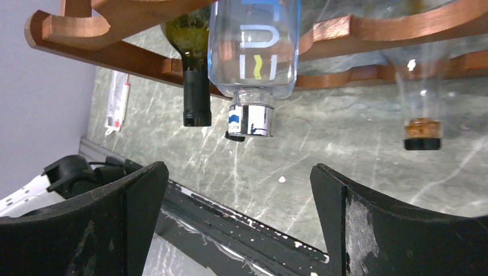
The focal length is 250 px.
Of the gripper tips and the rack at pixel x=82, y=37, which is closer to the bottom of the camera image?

the gripper tips

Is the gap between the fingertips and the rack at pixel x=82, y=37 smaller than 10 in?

yes

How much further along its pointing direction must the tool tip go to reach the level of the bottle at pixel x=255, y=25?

around 3.0 in

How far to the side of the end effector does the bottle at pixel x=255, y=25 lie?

0.4 in to the right

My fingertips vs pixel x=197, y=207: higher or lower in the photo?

higher

